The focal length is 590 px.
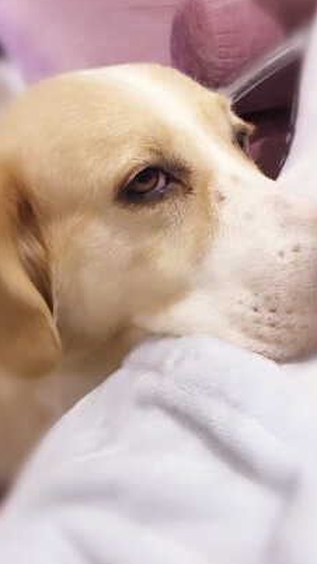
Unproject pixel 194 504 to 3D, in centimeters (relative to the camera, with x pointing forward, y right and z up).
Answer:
(26, 2, -10)

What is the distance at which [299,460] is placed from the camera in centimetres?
26

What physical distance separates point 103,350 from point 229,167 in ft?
0.48

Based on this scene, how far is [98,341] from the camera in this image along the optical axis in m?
0.38

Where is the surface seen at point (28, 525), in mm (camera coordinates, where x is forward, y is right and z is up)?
(254, -54, -101)

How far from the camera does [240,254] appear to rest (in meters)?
0.37

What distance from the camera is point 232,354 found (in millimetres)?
318

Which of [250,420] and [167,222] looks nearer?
[250,420]

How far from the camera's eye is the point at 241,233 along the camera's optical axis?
1.23 ft

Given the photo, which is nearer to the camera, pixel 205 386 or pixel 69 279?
pixel 205 386

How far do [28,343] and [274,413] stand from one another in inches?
5.3

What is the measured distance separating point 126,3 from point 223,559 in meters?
0.38

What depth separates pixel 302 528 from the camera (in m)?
0.24

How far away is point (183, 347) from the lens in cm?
33

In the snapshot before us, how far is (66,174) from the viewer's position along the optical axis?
0.36 m

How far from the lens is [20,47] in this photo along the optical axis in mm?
447

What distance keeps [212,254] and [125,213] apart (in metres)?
0.06

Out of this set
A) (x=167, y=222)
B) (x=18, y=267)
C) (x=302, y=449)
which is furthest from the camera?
(x=167, y=222)

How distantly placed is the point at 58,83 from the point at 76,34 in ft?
0.31

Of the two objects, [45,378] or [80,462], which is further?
[45,378]

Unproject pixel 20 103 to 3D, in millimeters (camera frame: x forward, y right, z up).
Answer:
(354, -84, 109)

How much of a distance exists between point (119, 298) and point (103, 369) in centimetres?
5

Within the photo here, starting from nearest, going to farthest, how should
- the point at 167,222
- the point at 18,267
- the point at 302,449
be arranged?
the point at 302,449 → the point at 18,267 → the point at 167,222
